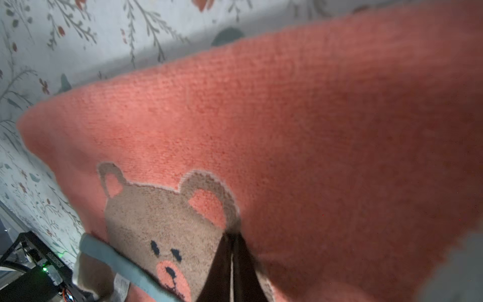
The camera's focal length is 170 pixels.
Q: If the white care label at (121, 282) must end up exactly halfway across the photo, which way does it travel, left or right?
A: right
Q: To make the centring error on the cloth at (329, 117) worse, should the camera be rotated right or left?
A: left
Q: Turning the photo upside down by flipping it top to bottom, on which side would the cloth at (329, 117) appear, right or left?
A: right
